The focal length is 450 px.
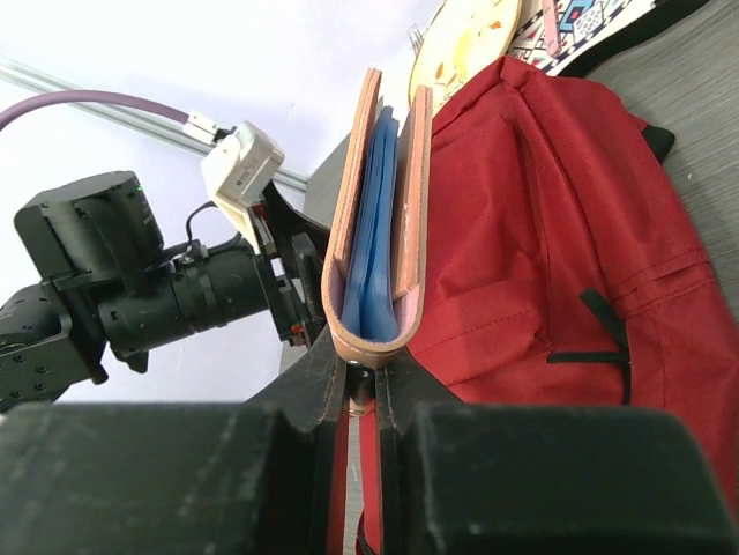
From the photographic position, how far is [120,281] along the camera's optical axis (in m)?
0.295

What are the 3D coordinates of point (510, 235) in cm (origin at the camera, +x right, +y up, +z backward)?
(9.2, 2.7, -29.7)

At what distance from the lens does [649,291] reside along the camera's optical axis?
0.242 m

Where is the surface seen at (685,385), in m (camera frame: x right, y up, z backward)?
(0.155, -0.053, -0.220)

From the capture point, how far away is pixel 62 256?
27.8cm

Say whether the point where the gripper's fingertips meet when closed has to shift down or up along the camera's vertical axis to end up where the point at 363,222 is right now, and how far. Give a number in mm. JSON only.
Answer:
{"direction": "up", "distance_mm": 31}

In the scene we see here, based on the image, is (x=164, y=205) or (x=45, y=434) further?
(x=164, y=205)

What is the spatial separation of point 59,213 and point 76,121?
2.417 feet

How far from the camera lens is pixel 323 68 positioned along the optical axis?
78.1cm

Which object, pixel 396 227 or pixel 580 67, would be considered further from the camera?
pixel 580 67

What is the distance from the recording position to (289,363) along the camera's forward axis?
2.687ft

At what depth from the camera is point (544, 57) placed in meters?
0.432

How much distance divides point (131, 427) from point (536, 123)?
1.056ft

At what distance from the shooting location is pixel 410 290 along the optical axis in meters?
0.098

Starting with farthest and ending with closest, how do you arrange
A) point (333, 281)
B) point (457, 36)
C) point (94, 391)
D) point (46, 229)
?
point (94, 391), point (457, 36), point (46, 229), point (333, 281)

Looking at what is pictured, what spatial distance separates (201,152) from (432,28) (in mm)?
570

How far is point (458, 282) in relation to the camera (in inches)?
11.56

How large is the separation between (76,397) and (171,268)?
57.2cm

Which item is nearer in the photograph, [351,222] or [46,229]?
[351,222]

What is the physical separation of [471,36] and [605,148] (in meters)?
0.344

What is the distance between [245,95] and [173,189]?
23.9cm

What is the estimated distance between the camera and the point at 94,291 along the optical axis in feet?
0.970

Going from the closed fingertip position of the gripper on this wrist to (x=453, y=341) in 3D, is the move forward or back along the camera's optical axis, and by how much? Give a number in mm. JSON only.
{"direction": "forward", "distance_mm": 136}

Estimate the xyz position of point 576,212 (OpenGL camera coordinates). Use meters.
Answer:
(0.128, 0.040, -0.281)

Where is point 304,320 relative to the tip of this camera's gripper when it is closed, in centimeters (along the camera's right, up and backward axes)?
(-4.2, -1.1, -15.5)

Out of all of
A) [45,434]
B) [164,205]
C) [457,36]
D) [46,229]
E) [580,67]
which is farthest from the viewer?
[164,205]

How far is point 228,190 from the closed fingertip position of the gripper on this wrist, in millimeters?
163
